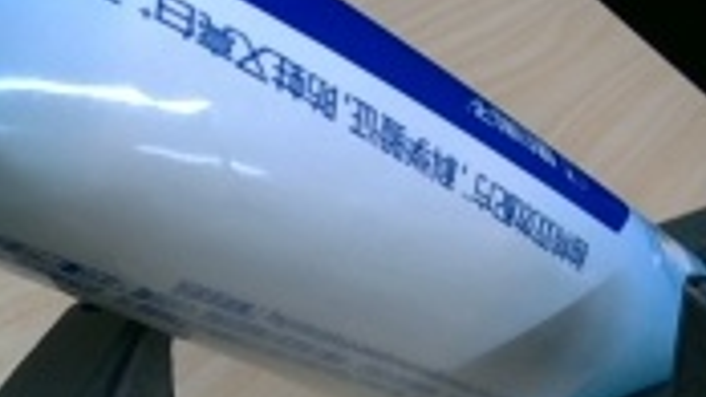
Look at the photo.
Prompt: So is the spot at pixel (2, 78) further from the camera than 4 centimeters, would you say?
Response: yes

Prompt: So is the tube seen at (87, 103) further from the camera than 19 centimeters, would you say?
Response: no

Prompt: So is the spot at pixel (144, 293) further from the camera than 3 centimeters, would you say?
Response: yes

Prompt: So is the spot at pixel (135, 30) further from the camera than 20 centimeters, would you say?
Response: no

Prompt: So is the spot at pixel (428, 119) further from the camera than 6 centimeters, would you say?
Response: yes

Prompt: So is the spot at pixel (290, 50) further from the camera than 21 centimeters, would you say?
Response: no

